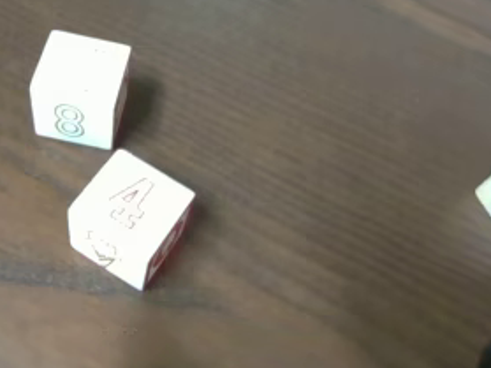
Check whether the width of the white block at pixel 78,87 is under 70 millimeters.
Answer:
Yep.
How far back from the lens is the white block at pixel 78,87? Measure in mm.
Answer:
196 millimeters.
